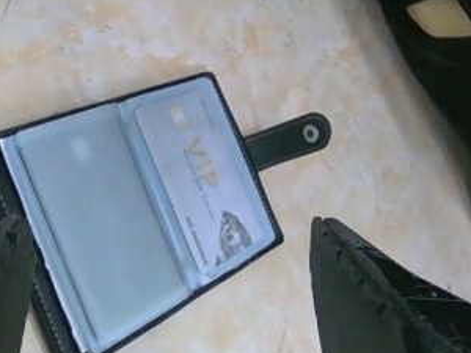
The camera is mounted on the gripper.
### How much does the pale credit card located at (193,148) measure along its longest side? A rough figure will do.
9 cm.

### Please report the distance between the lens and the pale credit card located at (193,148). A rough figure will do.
34 cm.

